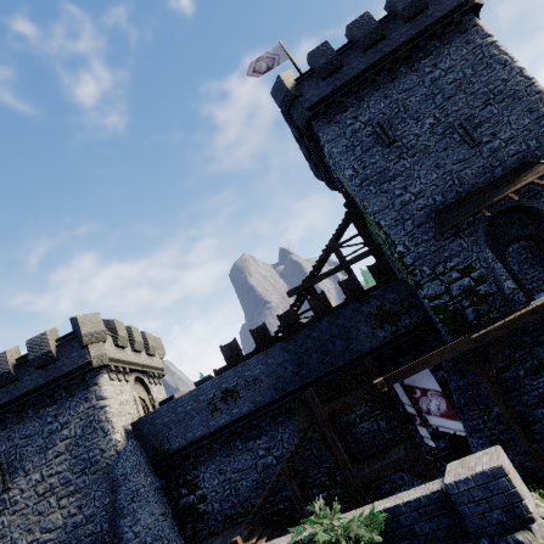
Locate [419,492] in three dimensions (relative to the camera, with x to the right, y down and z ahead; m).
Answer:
(2.63, 3.93, 7.02)

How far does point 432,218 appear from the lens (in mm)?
19007

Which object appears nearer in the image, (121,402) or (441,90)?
(441,90)

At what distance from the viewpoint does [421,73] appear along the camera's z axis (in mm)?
20507

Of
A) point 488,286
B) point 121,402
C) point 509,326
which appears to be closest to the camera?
point 509,326

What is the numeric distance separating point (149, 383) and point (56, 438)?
305 inches

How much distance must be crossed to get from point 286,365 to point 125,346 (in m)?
11.2

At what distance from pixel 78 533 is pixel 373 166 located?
24311 mm

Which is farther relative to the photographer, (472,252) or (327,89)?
(327,89)

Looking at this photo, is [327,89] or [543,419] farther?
[327,89]

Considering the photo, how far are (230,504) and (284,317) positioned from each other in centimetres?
1046

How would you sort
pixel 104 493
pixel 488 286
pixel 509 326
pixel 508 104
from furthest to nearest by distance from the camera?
pixel 104 493
pixel 508 104
pixel 488 286
pixel 509 326

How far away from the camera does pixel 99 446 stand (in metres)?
21.2

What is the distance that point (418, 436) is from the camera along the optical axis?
770 inches

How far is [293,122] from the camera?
2447 cm

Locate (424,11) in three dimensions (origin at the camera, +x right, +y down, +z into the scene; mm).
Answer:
(8021, -13759, 20544)

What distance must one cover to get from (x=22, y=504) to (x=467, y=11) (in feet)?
114

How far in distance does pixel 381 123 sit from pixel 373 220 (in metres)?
5.26

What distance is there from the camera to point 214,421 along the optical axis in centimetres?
2171

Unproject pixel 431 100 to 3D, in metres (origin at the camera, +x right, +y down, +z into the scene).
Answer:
(8.20, -8.84, 20.07)

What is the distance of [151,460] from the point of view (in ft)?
72.5

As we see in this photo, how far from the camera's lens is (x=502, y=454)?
21.7ft

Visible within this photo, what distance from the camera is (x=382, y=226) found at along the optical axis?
1977 cm
